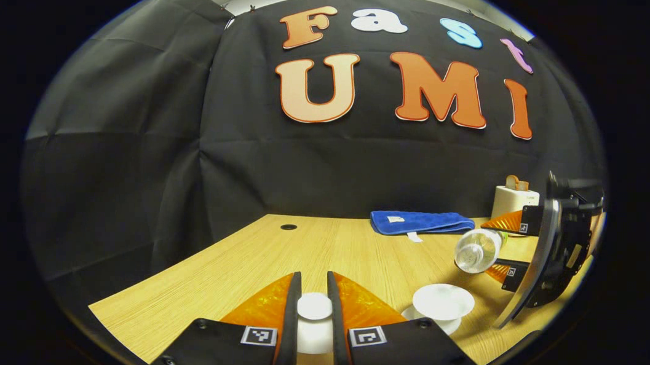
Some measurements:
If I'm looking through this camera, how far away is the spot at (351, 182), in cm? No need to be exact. 72 cm.
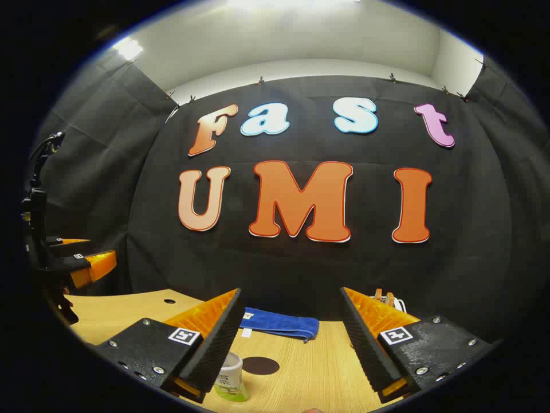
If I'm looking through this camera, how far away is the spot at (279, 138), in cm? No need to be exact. 73 cm.
